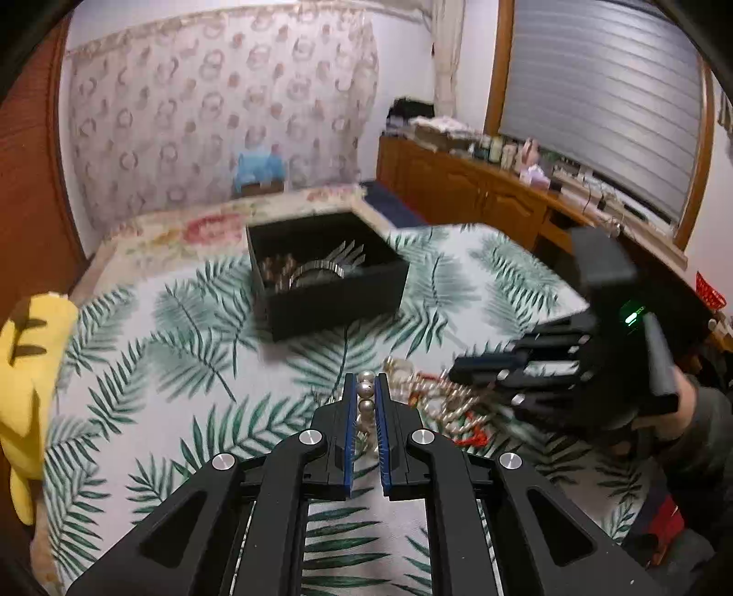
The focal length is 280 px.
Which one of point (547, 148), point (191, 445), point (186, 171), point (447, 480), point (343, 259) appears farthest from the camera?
point (186, 171)

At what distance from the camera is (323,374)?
218mm

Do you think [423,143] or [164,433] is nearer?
[164,433]

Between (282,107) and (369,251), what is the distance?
1.945 metres

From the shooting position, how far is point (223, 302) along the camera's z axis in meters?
0.267

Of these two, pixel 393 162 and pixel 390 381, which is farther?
pixel 393 162

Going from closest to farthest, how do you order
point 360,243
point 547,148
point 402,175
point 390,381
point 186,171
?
point 390,381
point 360,243
point 547,148
point 186,171
point 402,175

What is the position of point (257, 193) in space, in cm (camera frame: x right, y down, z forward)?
(-71.7, -78.5, 164.8)

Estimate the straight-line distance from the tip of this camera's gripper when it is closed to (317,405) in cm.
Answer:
8.2

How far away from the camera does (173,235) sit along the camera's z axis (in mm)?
930

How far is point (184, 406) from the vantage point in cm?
17.6

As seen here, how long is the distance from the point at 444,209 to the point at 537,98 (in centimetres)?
107.5

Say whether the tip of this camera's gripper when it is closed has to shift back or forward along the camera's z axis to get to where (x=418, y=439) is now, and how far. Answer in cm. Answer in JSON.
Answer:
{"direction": "back", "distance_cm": 5.3}

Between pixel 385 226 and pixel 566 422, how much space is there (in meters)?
1.063

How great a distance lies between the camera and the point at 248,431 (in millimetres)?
173

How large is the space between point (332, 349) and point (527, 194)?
1351 mm

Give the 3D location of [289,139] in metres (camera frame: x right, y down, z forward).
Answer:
(-0.556, -1.254, 1.721)

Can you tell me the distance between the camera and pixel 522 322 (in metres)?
0.288

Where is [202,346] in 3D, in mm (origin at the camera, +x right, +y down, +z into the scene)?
(-147, 31, 222)

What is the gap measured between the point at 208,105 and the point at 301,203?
45.09 inches

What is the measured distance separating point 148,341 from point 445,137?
1.810 meters

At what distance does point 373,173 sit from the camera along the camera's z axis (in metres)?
2.197

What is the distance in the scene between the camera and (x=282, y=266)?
301mm

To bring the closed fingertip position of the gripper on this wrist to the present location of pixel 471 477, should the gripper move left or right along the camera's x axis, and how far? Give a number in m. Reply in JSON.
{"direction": "right", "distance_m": 0.030}

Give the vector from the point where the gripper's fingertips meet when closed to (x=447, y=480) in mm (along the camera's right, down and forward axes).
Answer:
(21, 8, -70)

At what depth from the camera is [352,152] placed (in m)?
1.968

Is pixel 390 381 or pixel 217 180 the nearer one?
pixel 390 381
